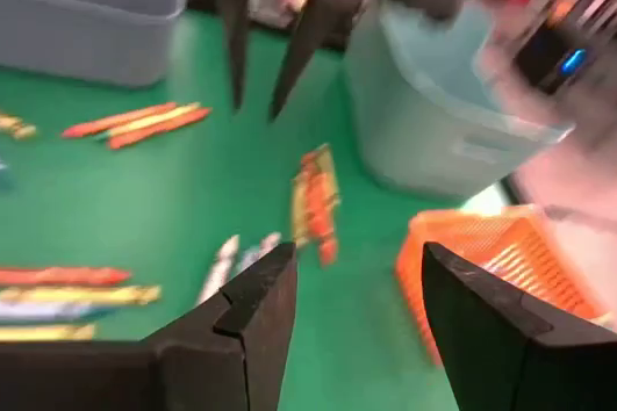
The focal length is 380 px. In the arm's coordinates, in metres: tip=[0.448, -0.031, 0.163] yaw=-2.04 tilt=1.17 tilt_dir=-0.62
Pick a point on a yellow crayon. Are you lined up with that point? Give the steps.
Yellow crayon: pixel (126, 295)
Going straight down, the gripper lands: below the image
Gap right in the image: about -0.088 m
Gap up in the image: about 0.053 m
Image right, in the arm's axes = (cos(yaw), sin(yaw)) = (cos(-2.04), sin(-2.04)) = (-0.452, -0.892)
Image up, in the arm's axes = (-sin(yaw), cos(yaw)) = (0.892, -0.452)
Move = gap right * image right + gap up * image up = -0.088 * (-0.452, -0.892) + 0.053 * (0.892, -0.452) = (0.087, 0.055) m
Target = tip + move = (0.448, -0.031) + (0.087, 0.055) = (0.535, 0.024) m
Length of the move = sqrt(0.087^2 + 0.055^2) = 0.103 m
Lined up (within 0.02 m)? 0.103 >= 0.02, so no
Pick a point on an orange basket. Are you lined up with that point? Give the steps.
Orange basket: pixel (504, 243)
Going straight down, the gripper lands: below the image
Gap right in the image: about 0.221 m
Gap up in the image: about 0.168 m
Image right, in the arm's axes = (cos(yaw), sin(yaw)) = (cos(-2.04), sin(-2.04)) = (-0.452, -0.892)
Image up, in the arm's axes = (-sin(yaw), cos(yaw)) = (0.892, -0.452)
Move = gap right * image right + gap up * image up = 0.221 * (-0.452, -0.892) + 0.168 * (0.892, -0.452) = (0.050, -0.273) m
Target = tip + move = (0.448, -0.031) + (0.050, -0.273) = (0.498, -0.304) m
Length of the move = sqrt(0.050^2 + (-0.273)^2) = 0.278 m
Lined up (within 0.02 m)? 0.278 >= 0.02, so no
